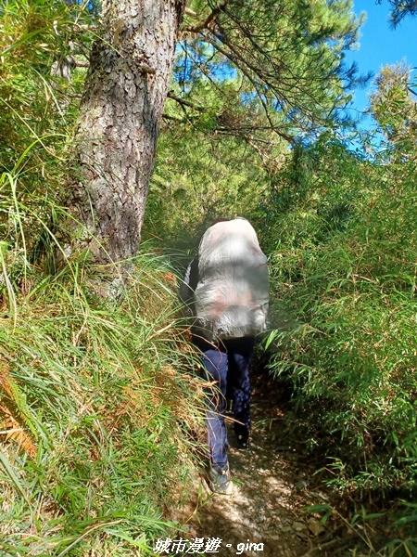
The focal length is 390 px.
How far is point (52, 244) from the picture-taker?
1.41 m

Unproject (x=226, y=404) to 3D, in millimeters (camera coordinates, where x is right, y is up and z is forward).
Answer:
(108, -753, 2340)

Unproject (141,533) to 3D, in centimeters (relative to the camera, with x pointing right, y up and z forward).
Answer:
(-18, -70, 107)

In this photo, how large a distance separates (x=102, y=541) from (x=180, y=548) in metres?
0.73

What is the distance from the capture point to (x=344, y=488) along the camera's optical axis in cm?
188

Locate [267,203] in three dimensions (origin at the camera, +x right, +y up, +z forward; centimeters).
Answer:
(51, 65, 338)

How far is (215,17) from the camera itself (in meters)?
3.47

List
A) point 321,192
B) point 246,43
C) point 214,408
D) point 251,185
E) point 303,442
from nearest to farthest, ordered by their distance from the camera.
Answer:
point 214,408
point 303,442
point 321,192
point 246,43
point 251,185

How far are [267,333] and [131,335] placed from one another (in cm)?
118

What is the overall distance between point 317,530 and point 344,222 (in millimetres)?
1736

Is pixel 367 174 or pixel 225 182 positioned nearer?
pixel 367 174

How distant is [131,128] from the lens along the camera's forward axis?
162 cm

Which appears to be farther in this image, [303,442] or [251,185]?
[251,185]

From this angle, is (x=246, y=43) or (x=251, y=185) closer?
(x=246, y=43)

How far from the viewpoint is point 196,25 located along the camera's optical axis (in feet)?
11.9

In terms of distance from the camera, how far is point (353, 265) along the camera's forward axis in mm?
1976

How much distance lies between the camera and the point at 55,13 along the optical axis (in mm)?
1290

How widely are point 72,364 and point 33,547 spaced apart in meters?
0.47

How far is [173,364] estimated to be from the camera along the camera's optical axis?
1459 millimetres

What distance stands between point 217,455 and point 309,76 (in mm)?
3422

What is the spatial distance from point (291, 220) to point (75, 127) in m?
1.67

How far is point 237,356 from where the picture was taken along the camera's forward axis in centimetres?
220

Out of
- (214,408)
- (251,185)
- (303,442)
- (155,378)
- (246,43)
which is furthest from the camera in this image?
(251,185)
